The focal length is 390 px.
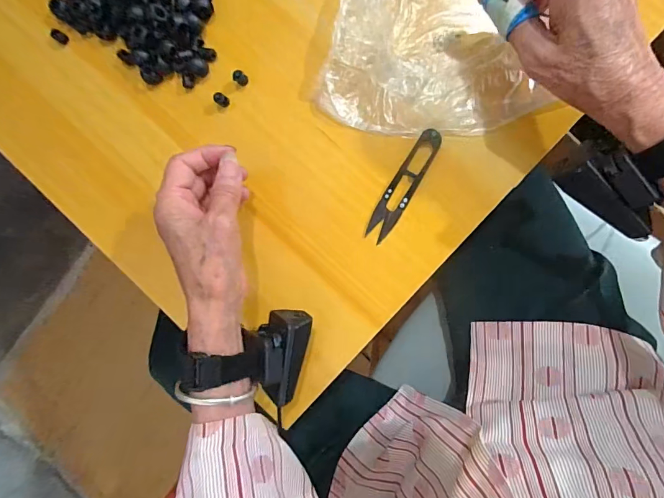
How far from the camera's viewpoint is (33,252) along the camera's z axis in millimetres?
1007

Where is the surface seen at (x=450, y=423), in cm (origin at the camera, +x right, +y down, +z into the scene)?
(10.2, 15.0, 32.5)

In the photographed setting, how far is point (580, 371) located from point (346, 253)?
0.225 meters

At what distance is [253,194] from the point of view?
358 mm

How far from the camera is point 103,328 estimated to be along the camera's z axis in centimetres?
102.7

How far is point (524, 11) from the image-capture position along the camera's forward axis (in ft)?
0.765

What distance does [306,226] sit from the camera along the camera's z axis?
1.155ft

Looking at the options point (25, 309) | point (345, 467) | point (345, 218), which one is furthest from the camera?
point (25, 309)

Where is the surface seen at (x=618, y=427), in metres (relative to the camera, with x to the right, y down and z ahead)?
(0.207, 0.128, 0.263)

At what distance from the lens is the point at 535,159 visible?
302 millimetres

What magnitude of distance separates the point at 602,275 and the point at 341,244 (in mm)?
250

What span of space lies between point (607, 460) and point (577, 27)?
10.64 inches

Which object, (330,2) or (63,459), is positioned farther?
(63,459)

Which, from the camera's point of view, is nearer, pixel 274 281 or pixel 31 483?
pixel 274 281

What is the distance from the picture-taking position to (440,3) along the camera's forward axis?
12.25 inches

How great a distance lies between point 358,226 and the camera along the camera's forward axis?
0.339 meters

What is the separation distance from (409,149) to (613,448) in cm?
26.3

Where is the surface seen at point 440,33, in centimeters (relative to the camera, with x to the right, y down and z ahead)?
(8.9, -17.7, 31.1)

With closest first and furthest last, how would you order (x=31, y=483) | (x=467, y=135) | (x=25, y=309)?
(x=467, y=135) < (x=31, y=483) < (x=25, y=309)

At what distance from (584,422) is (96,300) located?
42.00 inches

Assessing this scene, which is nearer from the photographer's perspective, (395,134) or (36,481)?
(395,134)

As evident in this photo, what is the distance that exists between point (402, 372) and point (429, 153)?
0.270m

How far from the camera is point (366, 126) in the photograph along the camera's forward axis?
32.8cm
